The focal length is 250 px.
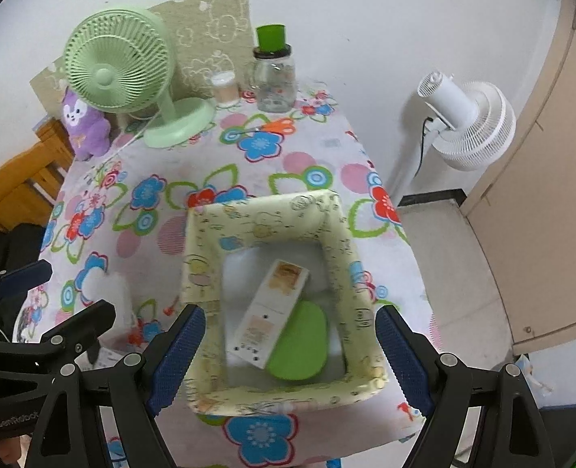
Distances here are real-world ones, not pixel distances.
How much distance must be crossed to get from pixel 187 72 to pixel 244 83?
14.6 cm

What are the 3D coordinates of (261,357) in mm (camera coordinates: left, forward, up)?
(26, 221, -119)

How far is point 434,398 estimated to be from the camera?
5.4cm

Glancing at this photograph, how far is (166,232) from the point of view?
347 mm

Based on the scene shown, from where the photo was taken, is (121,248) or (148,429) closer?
(148,429)

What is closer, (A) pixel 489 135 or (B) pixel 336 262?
(B) pixel 336 262

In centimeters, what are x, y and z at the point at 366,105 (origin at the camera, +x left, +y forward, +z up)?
(-23.1, 64.6, 38.4)

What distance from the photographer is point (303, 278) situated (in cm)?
26.8

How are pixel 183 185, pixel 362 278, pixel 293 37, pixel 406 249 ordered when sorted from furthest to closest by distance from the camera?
pixel 293 37 > pixel 183 185 > pixel 406 249 > pixel 362 278

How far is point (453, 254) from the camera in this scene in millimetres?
1059

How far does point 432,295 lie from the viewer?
3.188 ft

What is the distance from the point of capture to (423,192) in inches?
44.60

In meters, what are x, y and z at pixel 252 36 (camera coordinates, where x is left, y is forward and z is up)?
(0.079, 0.427, 0.445)

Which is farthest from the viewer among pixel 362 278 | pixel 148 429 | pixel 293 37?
pixel 293 37

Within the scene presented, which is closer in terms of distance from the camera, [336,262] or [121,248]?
[336,262]

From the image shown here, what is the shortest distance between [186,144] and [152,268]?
0.261 metres

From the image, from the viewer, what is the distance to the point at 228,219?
257mm

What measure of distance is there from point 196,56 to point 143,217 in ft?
1.274

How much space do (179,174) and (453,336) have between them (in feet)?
3.872

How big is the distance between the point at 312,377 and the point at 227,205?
0.658 ft

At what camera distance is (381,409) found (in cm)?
21.8

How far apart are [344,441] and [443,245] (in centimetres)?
115.6

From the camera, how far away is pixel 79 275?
1.037 ft
